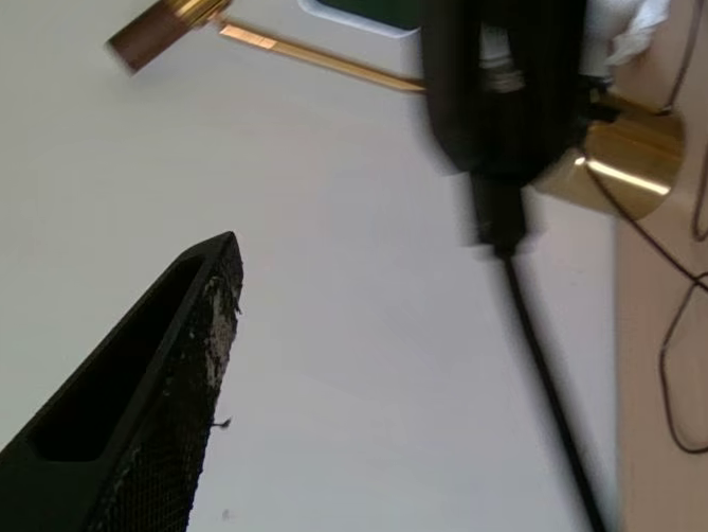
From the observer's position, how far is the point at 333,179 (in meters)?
0.67

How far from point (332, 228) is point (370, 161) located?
0.09 m

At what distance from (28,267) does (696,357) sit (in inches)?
21.25

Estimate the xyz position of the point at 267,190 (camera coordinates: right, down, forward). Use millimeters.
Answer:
(-78, -69, 654)

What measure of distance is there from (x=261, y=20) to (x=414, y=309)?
0.33m

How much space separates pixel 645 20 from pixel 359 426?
0.53 meters

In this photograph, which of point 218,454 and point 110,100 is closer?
point 218,454

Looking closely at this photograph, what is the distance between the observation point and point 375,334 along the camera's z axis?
0.61 m

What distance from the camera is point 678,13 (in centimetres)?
69.6

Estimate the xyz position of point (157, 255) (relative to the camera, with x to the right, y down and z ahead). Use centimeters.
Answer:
(-16.2, -0.8, 60.0)

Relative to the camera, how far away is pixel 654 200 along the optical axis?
2.090ft

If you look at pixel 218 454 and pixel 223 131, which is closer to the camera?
pixel 218 454

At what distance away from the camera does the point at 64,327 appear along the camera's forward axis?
1.837 feet

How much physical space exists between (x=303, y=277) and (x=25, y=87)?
0.29m

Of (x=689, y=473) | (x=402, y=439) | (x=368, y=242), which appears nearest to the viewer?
(x=689, y=473)

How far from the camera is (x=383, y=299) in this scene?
628 mm

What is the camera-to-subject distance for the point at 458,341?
2.047 feet

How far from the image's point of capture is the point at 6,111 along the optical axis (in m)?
0.63

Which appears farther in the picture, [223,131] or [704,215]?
[223,131]

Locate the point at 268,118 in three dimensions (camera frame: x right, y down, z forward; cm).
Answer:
(-8.1, -14.3, 68.9)

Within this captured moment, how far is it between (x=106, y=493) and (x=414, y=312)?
0.56 metres

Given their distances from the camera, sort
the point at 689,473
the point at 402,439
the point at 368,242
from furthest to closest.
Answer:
1. the point at 368,242
2. the point at 402,439
3. the point at 689,473

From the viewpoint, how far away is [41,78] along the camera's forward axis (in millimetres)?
651
